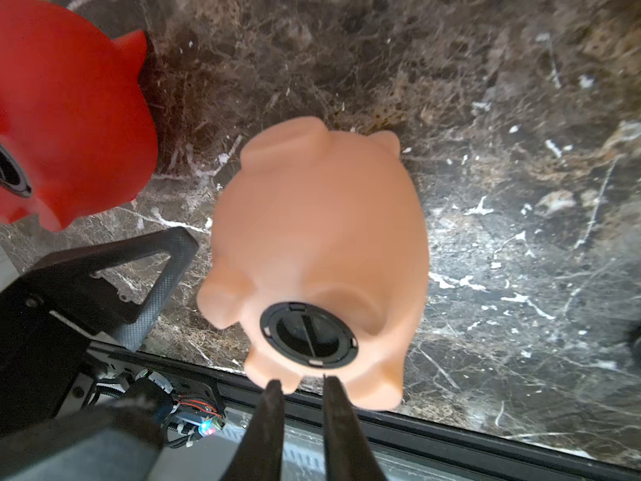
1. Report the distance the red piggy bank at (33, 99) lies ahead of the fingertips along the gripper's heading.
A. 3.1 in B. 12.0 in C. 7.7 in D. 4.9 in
A. 3.1 in
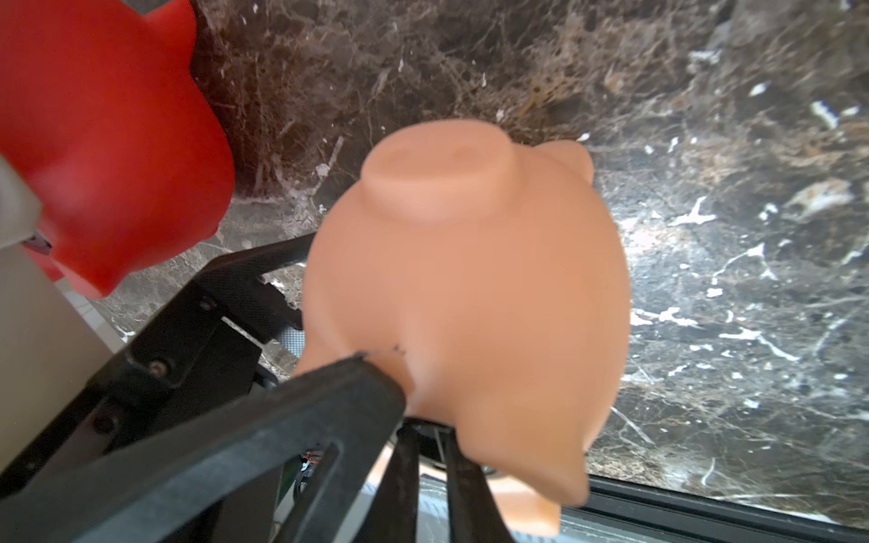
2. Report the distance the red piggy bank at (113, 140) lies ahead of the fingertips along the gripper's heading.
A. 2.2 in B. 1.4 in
A. 2.2 in
